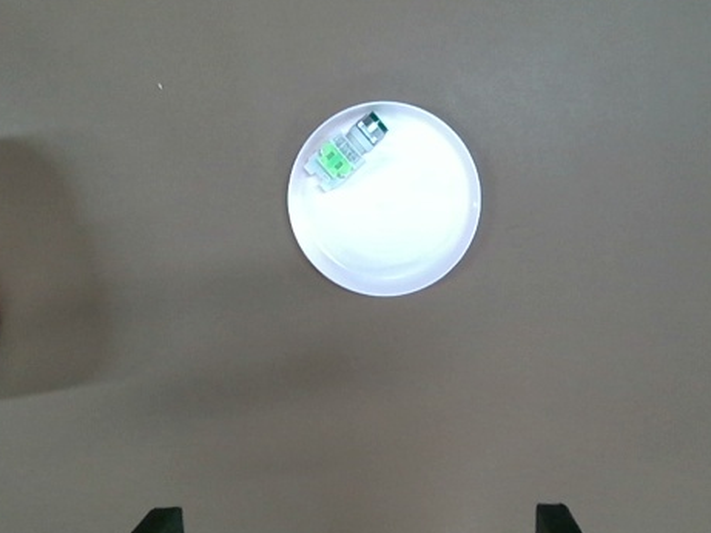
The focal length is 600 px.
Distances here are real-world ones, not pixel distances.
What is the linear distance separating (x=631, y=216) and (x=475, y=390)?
9.26 inches

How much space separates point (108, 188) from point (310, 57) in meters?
0.237

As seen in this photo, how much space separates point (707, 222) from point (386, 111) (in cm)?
33.4

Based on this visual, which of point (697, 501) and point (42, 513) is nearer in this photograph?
point (697, 501)

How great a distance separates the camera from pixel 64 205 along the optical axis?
2.024ft

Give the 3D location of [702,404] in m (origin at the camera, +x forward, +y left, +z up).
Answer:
(0.594, -0.366, -0.145)

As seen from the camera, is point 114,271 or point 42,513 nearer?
point 114,271

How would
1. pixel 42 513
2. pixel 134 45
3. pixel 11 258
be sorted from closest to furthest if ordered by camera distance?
pixel 134 45
pixel 11 258
pixel 42 513

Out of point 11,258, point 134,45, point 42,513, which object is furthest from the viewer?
point 42,513

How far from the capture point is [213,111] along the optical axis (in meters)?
0.592

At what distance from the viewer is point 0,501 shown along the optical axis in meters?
0.672

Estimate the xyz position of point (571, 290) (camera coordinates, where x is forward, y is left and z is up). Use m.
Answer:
(0.589, -0.218, -0.024)

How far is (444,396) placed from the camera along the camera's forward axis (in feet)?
2.019

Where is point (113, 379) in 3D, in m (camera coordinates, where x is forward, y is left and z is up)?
(0.640, 0.254, -0.120)

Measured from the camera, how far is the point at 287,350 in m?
0.621

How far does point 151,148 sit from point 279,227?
0.144 meters

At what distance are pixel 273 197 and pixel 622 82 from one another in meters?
0.352

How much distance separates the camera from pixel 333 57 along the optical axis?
57.6 centimetres

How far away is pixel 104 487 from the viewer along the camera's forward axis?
0.660 metres

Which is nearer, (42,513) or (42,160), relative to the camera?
(42,160)

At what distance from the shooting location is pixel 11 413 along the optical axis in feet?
2.149

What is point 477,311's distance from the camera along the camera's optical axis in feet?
1.967

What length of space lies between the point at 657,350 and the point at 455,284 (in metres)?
0.222
